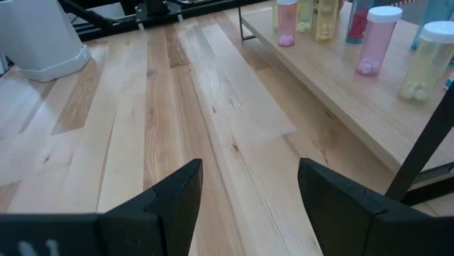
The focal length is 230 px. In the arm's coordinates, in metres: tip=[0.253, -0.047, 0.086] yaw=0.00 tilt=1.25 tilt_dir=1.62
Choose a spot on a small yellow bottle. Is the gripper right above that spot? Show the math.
Small yellow bottle: at (327, 35)
Where the gripper would land: (264, 255)
Error right in the image ≈ 0.115 m
Error up in the image ≈ 0.249 m
Image right, in the arm's axes = (cos(yaw), sin(yaw)) = (cos(0.00), sin(0.00)) = (1.000, 0.000)
Image up, in the arm's axes = (-sin(yaw), cos(yaw)) = (0.000, 1.000)
Move = error right × image right + error up × image up = 0.115 × (1.000, 0.000) + 0.249 × (0.000, 1.000) = (0.115, 0.249) m
Goal = tip + move = (0.253, -0.047) + (0.115, 0.249) = (0.368, 0.202) m
Length of the move = √(0.115² + 0.249²) = 0.274 m
Lined up (within 0.02 m)? 0.274 ≥ 0.02, so no
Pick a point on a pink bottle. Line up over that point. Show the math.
Pink bottle: at (384, 15)
Where the gripper would land: (264, 255)
Error right in the image ≈ 0.128 m
Error up in the image ≈ 0.149 m
Image right, in the arm's axes = (cos(yaw), sin(yaw)) = (cos(0.00), sin(0.00)) = (1.000, 0.000)
Image up, in the arm's axes = (-sin(yaw), cos(yaw)) = (0.000, 1.000)
Move = error right × image right + error up × image up = 0.128 × (1.000, 0.000) + 0.149 × (0.000, 1.000) = (0.128, 0.149) m
Goal = tip + move = (0.253, -0.047) + (0.128, 0.149) = (0.381, 0.102) m
Length of the move = √(0.128² + 0.149²) = 0.196 m
Lined up to begin with (within 0.02 m)? 0.196 ≥ 0.02, so no
